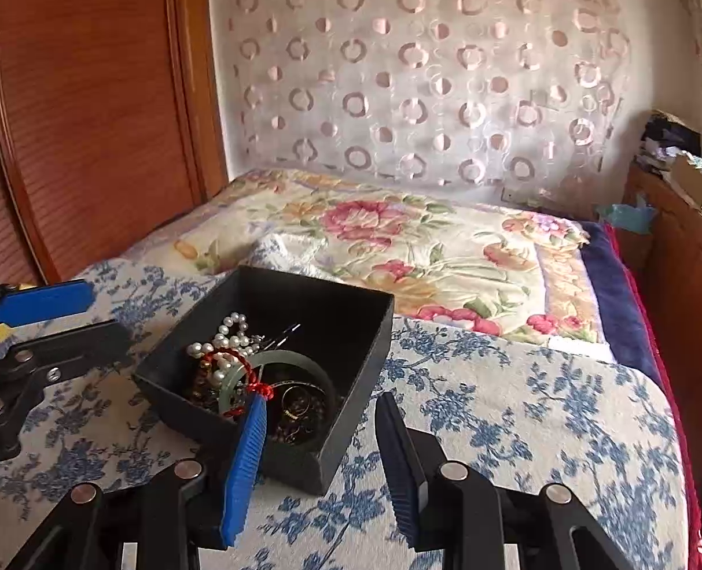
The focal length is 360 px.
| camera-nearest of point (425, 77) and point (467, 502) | Point (467, 502) |
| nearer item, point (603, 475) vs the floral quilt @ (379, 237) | Point (603, 475) |
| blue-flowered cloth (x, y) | (495, 416) |
